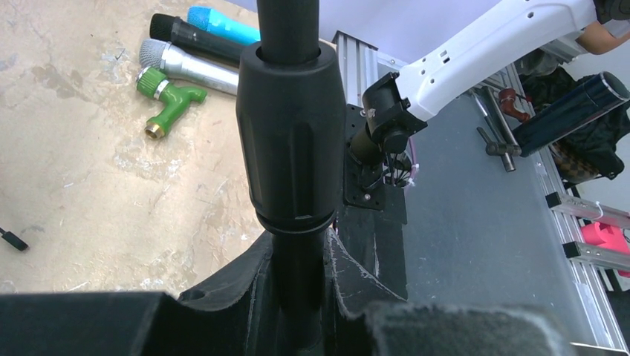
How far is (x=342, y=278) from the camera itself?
0.282 feet

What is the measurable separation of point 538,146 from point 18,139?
2.969 feet

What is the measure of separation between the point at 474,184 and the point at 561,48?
93.8cm

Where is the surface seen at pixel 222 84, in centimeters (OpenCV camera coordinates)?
(-14.5, -14.3, 47.3)

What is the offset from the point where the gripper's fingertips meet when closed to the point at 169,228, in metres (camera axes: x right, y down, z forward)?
(-0.169, 0.031, 0.225)

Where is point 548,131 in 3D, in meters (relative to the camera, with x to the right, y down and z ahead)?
(0.494, -0.106, 0.682)

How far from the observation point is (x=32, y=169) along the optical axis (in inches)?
13.54

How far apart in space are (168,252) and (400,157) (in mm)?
370

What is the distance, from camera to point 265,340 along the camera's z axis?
0.079 metres

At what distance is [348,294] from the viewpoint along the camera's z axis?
0.074 m

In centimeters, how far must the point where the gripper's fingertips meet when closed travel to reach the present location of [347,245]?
31.9

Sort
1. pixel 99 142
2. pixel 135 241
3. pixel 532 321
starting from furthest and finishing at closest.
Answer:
pixel 99 142 > pixel 135 241 > pixel 532 321

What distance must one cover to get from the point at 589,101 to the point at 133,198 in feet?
2.599

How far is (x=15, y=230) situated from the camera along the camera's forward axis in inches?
12.40

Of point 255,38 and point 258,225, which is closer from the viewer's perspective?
point 258,225

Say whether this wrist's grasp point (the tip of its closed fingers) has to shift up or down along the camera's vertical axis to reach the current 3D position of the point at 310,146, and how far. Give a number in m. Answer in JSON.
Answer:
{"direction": "up", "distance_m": 0.031}

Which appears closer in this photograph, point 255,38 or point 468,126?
point 255,38

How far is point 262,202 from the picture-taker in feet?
0.251

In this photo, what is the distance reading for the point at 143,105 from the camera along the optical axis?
431 mm

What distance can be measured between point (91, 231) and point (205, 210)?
0.393 ft

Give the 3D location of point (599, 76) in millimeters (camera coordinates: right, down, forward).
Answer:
(524, -195, 593)

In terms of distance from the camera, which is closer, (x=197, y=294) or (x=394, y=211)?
(x=197, y=294)

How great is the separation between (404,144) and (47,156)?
43.0 centimetres

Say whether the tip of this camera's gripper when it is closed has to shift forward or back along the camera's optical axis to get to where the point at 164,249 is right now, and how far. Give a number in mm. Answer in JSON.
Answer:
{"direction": "forward", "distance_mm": 213}

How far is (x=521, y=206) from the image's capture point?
25.81 inches

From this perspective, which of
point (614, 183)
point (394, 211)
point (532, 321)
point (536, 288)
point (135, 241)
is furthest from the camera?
point (614, 183)

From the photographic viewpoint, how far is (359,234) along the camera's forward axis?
47.1 centimetres
